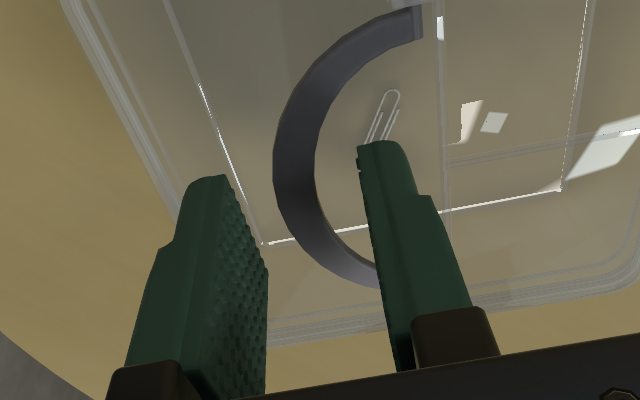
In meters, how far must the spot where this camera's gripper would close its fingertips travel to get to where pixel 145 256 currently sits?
0.11

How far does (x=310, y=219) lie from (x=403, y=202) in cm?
4.4

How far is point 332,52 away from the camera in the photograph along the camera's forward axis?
0.11m

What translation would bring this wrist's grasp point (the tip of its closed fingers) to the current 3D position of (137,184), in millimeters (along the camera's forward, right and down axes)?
(60, -66, -10)

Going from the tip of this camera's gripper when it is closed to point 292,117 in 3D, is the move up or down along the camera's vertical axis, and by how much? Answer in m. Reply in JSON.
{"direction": "up", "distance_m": 0.023}

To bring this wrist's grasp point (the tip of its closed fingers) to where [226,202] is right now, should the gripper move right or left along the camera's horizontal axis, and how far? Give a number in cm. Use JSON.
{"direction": "left", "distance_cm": 1.8}

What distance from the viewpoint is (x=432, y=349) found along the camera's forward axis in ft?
0.24

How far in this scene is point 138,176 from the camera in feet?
0.62

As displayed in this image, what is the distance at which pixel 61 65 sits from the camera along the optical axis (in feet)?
0.52

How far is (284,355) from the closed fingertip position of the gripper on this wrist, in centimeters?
16.1

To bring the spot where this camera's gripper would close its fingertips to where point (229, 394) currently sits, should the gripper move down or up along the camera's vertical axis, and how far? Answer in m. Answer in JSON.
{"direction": "down", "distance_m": 0.031}

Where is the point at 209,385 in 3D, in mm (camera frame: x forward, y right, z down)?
(85, -19, 31)

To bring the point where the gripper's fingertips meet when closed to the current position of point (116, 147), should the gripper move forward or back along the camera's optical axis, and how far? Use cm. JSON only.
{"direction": "forward", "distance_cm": 4.9}

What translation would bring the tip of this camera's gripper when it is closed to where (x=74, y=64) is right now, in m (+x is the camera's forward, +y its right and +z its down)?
(0.028, -0.074, -0.047)

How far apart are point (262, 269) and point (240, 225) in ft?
0.07

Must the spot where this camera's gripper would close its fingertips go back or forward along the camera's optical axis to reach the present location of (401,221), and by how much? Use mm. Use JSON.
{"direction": "back", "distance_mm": 37}

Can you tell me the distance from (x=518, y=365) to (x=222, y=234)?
0.07 m

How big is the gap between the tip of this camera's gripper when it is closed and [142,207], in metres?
0.10

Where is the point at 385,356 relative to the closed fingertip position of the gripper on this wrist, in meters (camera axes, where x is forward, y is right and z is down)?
(0.145, 0.039, 0.081)

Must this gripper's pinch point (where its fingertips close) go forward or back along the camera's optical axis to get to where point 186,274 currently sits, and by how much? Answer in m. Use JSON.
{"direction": "back", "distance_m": 0.035}
